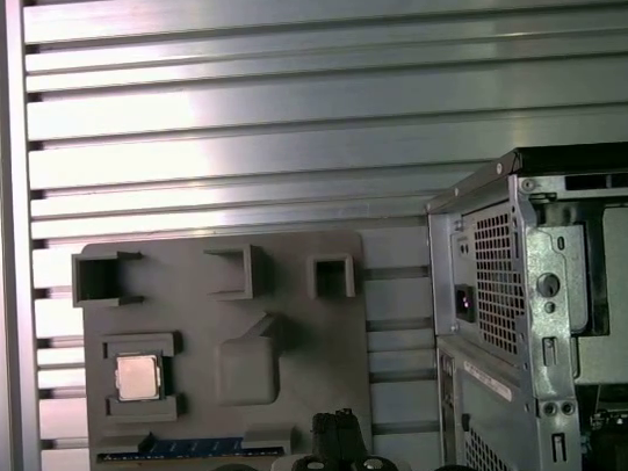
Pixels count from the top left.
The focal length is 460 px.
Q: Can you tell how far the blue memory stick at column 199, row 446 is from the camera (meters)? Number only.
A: 0.333
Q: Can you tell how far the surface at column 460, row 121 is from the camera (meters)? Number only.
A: 0.364
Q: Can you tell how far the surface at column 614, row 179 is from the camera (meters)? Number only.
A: 0.190
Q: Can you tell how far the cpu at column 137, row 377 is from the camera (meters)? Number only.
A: 0.336
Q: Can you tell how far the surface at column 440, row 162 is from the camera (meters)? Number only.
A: 0.362
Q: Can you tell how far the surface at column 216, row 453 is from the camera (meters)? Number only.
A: 0.321
